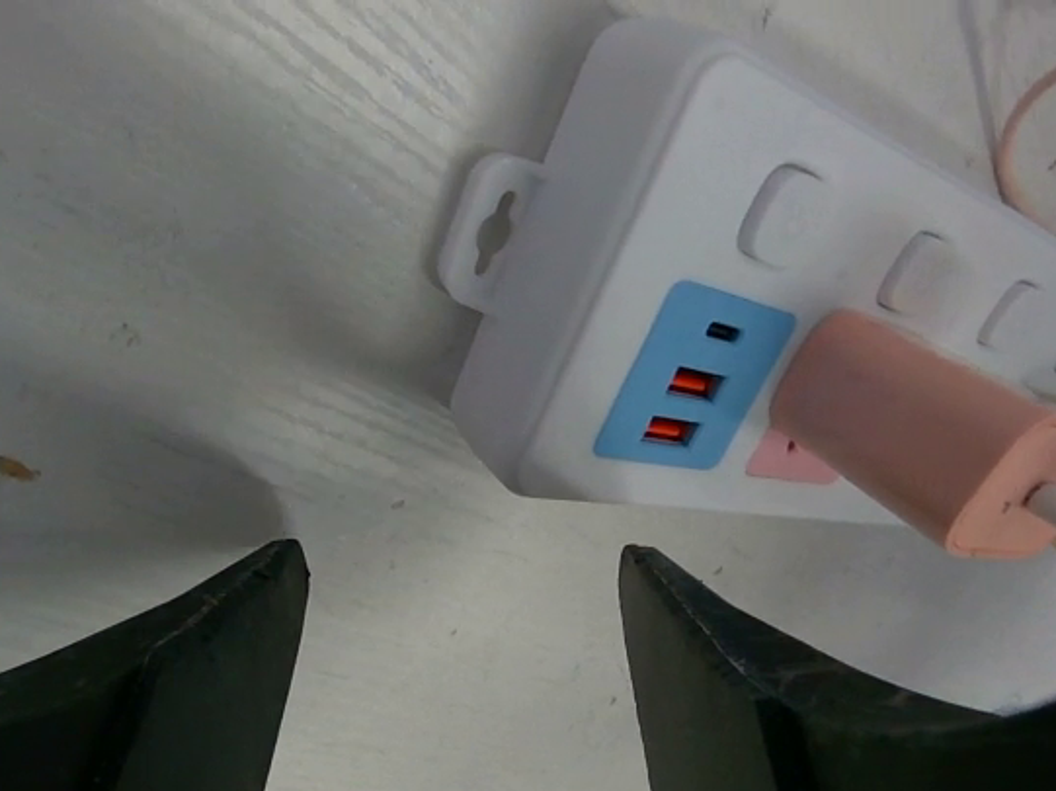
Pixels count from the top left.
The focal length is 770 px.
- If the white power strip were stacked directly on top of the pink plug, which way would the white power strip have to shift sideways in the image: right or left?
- right
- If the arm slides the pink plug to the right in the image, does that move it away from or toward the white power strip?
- away from
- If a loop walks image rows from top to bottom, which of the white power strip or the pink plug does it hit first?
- the white power strip
